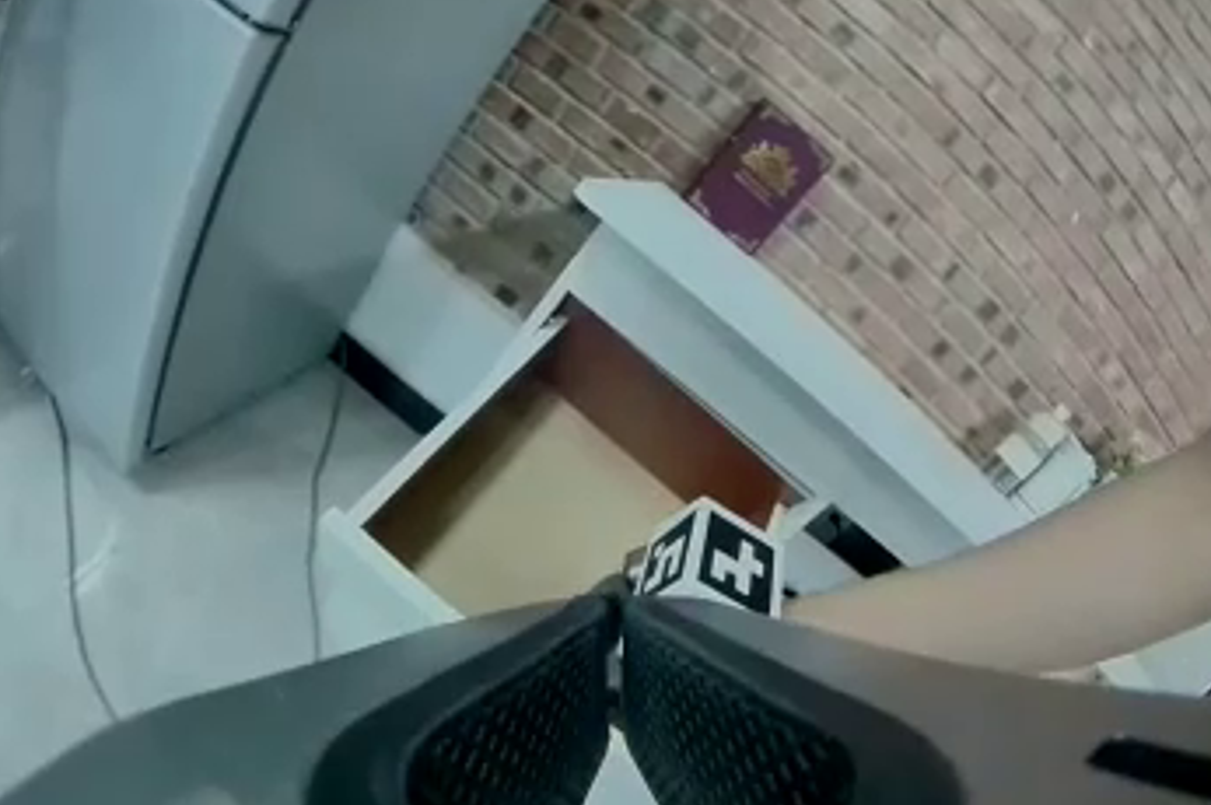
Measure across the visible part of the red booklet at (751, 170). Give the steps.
Physical size ≈ 15.8 cm
Opposite edges: (722, 145), (793, 208)
Size in the image = √((793 - 722)² + (208 - 145)²) = 95 px
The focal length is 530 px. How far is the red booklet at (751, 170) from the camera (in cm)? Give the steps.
Depth = focal length × physical size / size in the image = 530 × 15.8 / 95 = 88.1 cm
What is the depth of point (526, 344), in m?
0.458
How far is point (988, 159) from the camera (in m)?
0.791
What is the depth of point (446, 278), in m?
1.010
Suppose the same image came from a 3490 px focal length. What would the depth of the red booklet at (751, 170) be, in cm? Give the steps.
Depth = focal length × physical size / size in the image = 3490 × 15.8 / 95 = 580.4 cm
